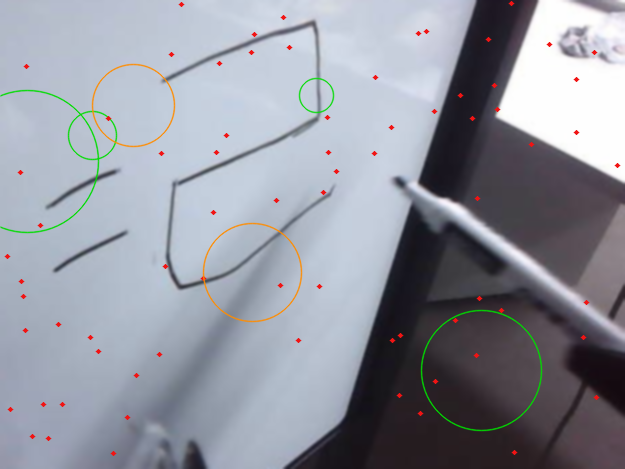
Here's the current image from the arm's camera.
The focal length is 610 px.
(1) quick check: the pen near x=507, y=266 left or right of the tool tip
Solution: right
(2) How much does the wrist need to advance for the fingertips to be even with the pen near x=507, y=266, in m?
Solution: 0.146 m
